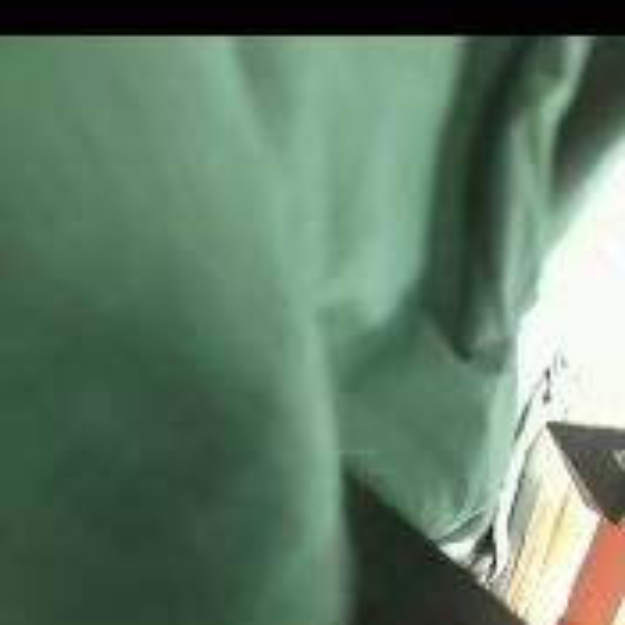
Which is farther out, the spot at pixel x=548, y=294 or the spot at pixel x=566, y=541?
The spot at pixel x=566, y=541

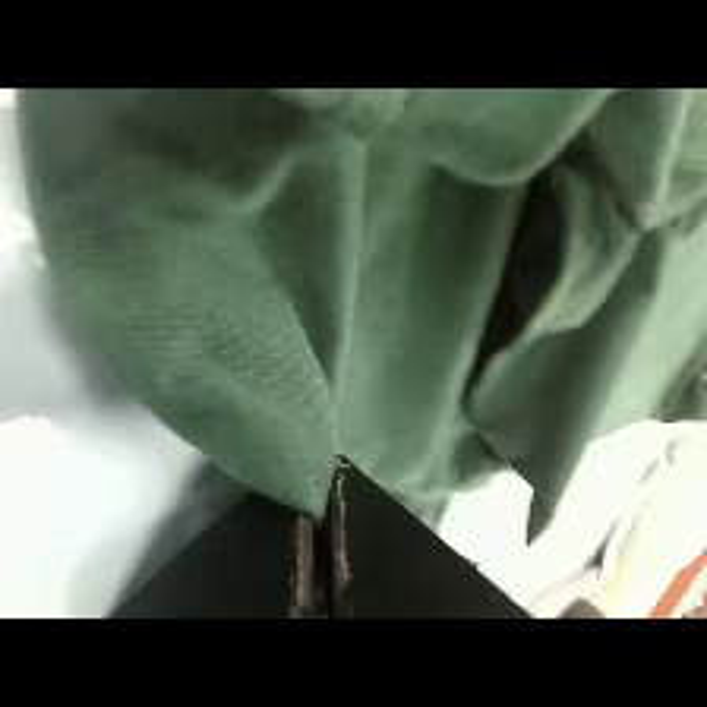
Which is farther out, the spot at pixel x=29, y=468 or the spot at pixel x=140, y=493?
The spot at pixel x=140, y=493

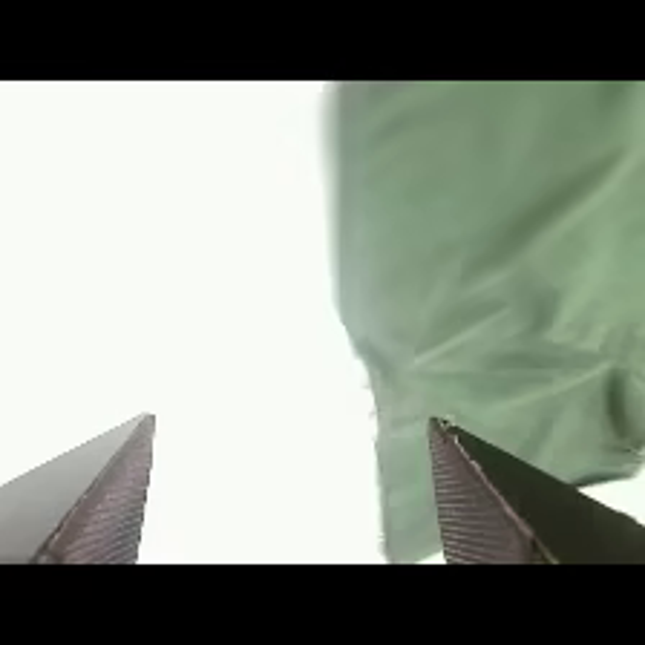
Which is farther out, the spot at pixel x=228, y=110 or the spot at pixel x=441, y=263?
The spot at pixel x=441, y=263

